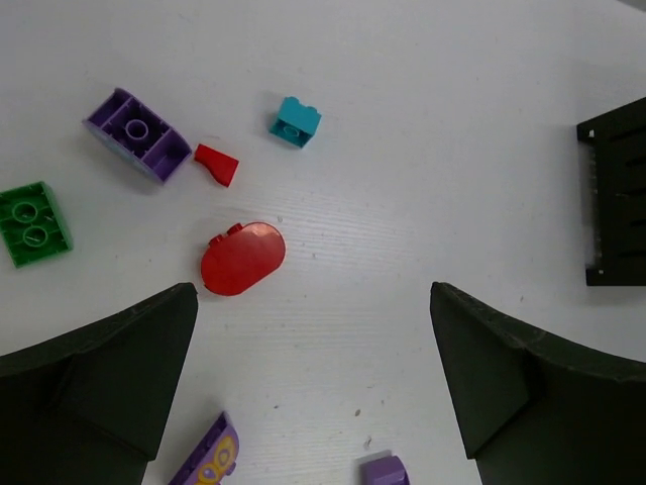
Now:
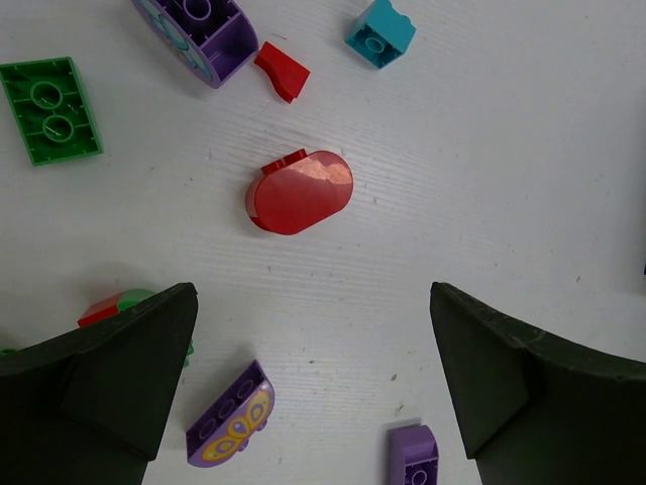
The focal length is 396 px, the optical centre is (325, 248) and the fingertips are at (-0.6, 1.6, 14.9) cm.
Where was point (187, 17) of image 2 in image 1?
[130, 138]
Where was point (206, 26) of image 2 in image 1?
[145, 143]
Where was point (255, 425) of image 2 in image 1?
[224, 470]
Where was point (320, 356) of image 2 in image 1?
[283, 400]
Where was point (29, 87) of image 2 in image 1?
[11, 208]
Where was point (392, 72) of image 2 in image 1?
[312, 149]
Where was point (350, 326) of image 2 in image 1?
[308, 370]
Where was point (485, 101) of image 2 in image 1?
[400, 159]
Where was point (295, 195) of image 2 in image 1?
[235, 261]
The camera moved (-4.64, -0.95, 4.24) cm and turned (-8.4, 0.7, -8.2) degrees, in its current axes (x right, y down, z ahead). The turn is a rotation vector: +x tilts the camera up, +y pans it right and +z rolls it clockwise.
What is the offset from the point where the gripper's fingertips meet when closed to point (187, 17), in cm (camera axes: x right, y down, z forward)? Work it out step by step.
Match in image 1: (130, 138)
Lens distortion: small
Corrected for the turn = (130, 138) rotated by (8.4, -0.7, 8.2) degrees = (135, 42)
Shift in x = 135 - 187 = -52 px
Pixels from centre = 135 - 325 = -190 px
Depth = (focal length * move right - pixels from centre * move ahead) / shift = (396 * (-4.64) - (-190) * 4.24) / (-52) = (-1837.44 - (-805.6)) / (-52) = -1031.84 / (-52) = 19.8 cm
Right of the camera ~ -7.0 cm
Down from the camera ~ -11.7 cm
From the fingertips = (right, down, depth) - fingertips = (-7.0, -11.7, 19.8) - (-0.6, 1.6, 14.9) = (-6.4, -13.3, 4.9) cm
Is that point where the fingertips would close? no
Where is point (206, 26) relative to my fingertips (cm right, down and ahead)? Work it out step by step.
Match in image 1: (145, 143)
Lens distortion: small
Corrected for the turn = (145, 143) rotated by (8.4, -0.7, 8.2) degrees = (151, 50)
Shift in x = 151 - 206 = -55 px
Pixels from centre = 151 - 325 = -174 px
Depth = (focal length * move right - pixels from centre * move ahead) / shift = (396 * (-4.64) - (-174) * 4.24) / (-55) = (-1837.44 - (-737.76)) / (-55) = -1099.68 / (-55) = 20.0 cm
Right of the camera = (x - centre x) * depth / focal length = (206 - 325) * 20.0 / 396 = -6.0 cm
Down from the camera = (y - centre y) * depth / focal length = (26 - 248) * 20.0 / 396 = -11.2 cm
From the fingertips = (right, down, depth) - fingertips = (-6.0, -11.2, 20.0) - (-0.6, 1.6, 14.9) = (-5.4, -12.8, 5.1) cm
Is that point where the fingertips would close? no
